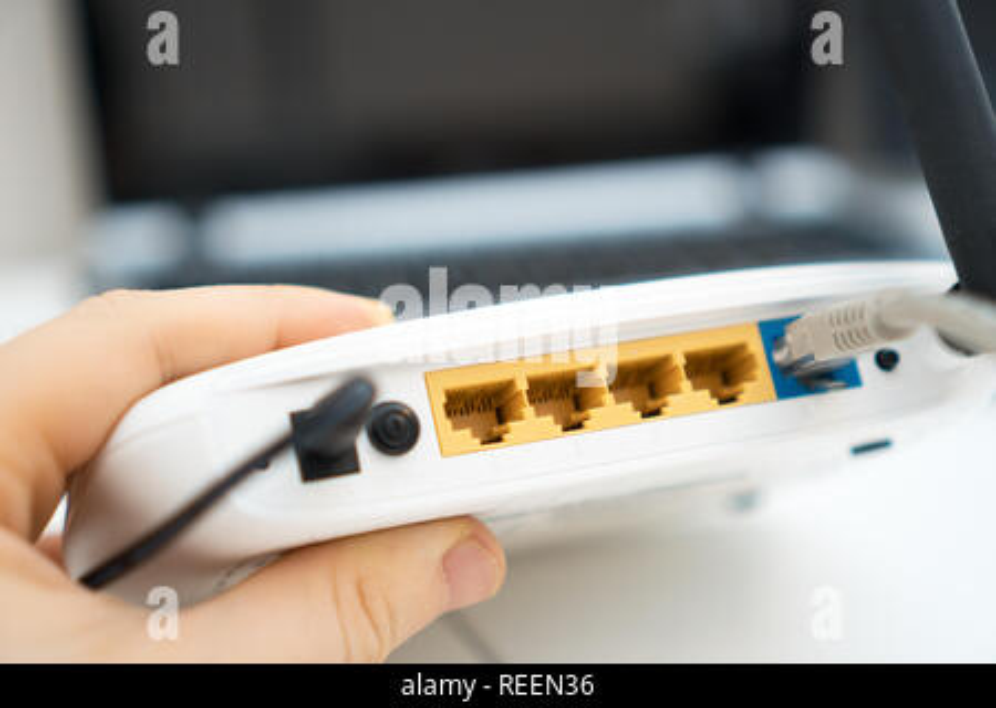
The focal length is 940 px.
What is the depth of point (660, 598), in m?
0.19
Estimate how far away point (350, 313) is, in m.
0.20
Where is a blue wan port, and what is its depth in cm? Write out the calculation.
Pixel: (791, 381)
Edge pixels: (758, 328), (855, 388)
Size in pixels = √((855 - 758)² + (388 - 328)²) = 114 px
Physical size ≈ 1.8 cm
Depth = focal length × physical size / size in pixels = 940 × 1.8 / 114 = 14.8 cm
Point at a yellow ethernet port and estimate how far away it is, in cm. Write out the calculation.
Pixel: (598, 388)
Edge pixels: (434, 414), (766, 361)
Size in pixels = √((766 - 434)² + (414 - 361)²) = 336 px
Physical size ≈ 5.3 cm
Depth = focal length × physical size / size in pixels = 940 × 5.3 / 336 = 14.8 cm
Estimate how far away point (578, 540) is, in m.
0.21
